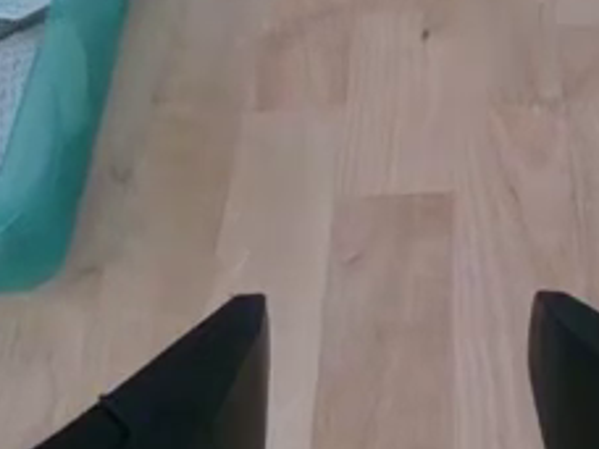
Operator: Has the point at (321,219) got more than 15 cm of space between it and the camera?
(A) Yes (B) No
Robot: A
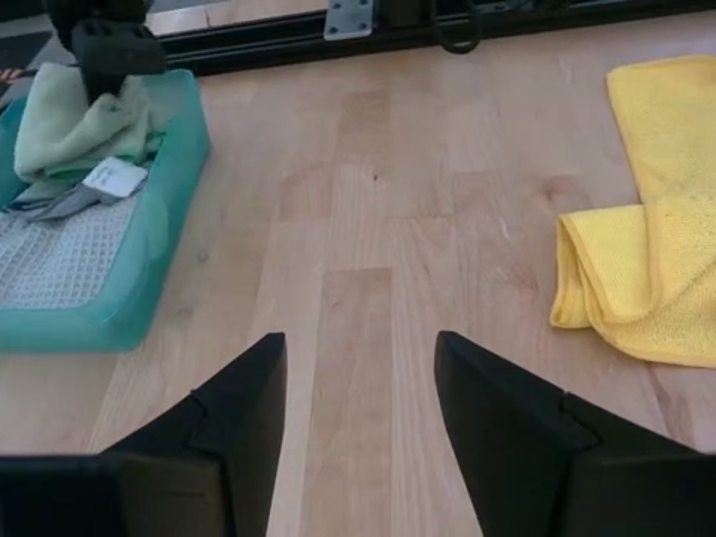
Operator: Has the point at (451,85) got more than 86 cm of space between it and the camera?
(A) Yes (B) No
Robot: B
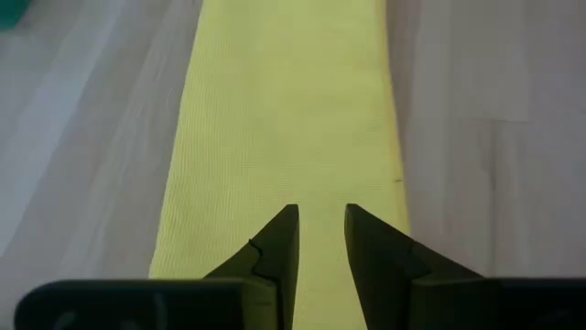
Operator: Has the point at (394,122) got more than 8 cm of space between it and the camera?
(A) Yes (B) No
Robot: A
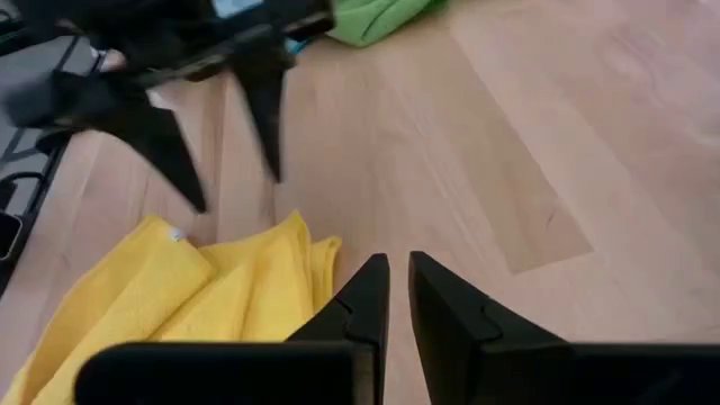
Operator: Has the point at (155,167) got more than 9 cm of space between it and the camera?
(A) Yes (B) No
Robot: A
